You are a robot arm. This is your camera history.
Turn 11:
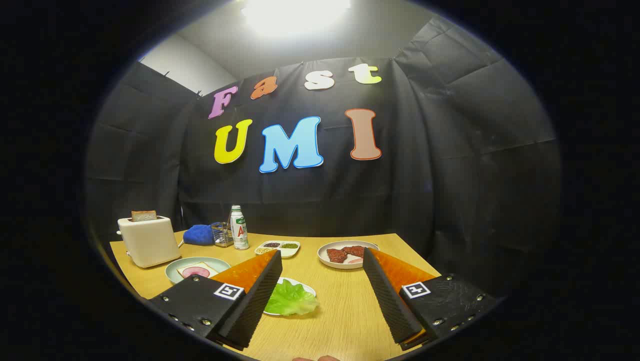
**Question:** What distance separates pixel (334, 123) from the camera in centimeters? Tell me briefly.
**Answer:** Pixel (334, 123) has a depth from the camera of 77.0 centimetres.

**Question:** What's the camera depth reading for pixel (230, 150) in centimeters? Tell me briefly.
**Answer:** Pixel (230, 150) is at a depth of 88.3 centimetres.

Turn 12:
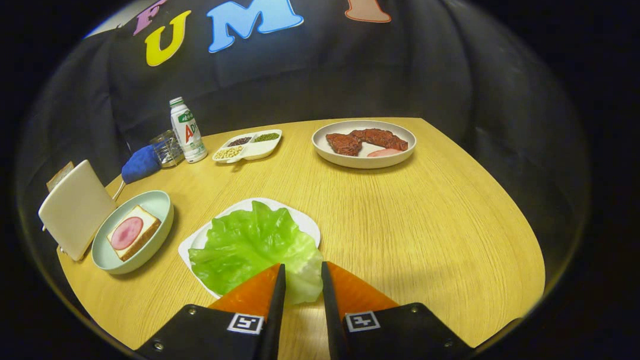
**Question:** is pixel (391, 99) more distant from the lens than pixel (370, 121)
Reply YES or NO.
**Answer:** YES

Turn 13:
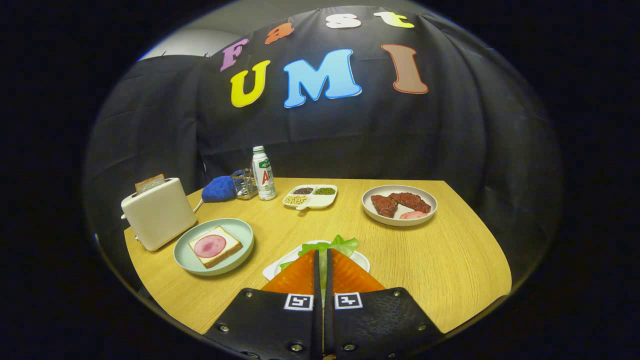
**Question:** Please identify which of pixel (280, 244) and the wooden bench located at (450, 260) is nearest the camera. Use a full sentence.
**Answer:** The nearer to the camera, of pixel (280, 244) and the wooden bench located at (450, 260), is the wooden bench located at (450, 260).

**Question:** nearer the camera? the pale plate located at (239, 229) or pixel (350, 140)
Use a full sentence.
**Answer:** Comparing how far the pale plate located at (239, 229) and pixel (350, 140) are from the camera, the nearer is the pale plate located at (239, 229).

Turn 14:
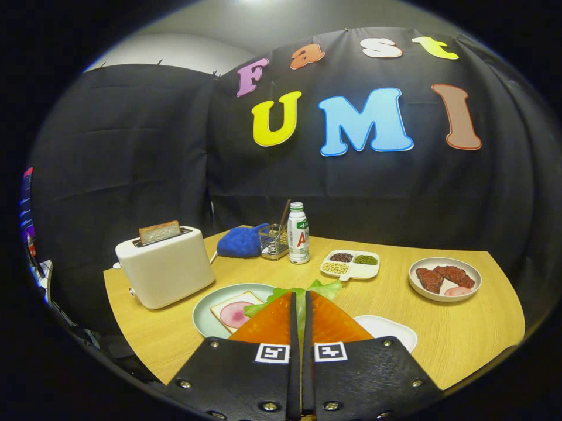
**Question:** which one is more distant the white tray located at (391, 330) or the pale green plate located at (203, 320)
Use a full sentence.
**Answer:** Given the white tray located at (391, 330) and the pale green plate located at (203, 320), the farther one from the lens is the pale green plate.

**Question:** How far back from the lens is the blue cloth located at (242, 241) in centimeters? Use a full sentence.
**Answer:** The distance from the camera to the blue cloth located at (242, 241) is 64.7 centimetres.

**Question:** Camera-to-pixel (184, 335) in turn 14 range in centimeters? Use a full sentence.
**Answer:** Seen from the camera, pixel (184, 335) in turn 14 lies at a depth of 24.9 centimetres.

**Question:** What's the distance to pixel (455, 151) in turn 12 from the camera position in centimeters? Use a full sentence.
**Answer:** From the look of it, pixel (455, 151) in turn 12 is 32.6 centimetres from the camera.

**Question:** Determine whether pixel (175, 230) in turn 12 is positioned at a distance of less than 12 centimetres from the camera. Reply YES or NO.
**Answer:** NO

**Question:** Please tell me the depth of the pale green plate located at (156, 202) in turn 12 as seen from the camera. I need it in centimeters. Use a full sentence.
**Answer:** The distance between the lens and the pale green plate located at (156, 202) in turn 12 is 26.3 centimetres.

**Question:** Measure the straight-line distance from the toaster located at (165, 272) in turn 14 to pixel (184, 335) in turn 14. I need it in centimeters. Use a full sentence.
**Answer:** The 3D distance between the toaster located at (165, 272) in turn 14 and pixel (184, 335) in turn 14 comes to 16.1 centimetres.

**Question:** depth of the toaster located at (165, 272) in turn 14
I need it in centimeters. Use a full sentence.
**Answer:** The depth at the toaster located at (165, 272) in turn 14 is 34.2 centimetres.

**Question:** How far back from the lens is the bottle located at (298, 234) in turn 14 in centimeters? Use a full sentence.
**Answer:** Along the camera's viewing axis, the bottle located at (298, 234) in turn 14 is 55.3 centimetres out.

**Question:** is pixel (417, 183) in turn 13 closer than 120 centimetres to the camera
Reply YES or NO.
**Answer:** YES

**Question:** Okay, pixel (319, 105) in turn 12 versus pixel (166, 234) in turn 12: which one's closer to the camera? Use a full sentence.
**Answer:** Of pixel (166, 234) in turn 12 and pixel (319, 105) in turn 12, the one nearer the lens is pixel (166, 234) in turn 12.

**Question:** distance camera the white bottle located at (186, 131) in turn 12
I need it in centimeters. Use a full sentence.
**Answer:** The picture puts the white bottle located at (186, 131) in turn 12 at a depth of 39.6 centimetres.

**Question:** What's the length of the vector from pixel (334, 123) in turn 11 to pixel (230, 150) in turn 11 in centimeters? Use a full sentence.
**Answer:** The estimated distance from pixel (230, 150) in turn 11 to pixel (334, 123) in turn 11 is 66.3 centimetres.

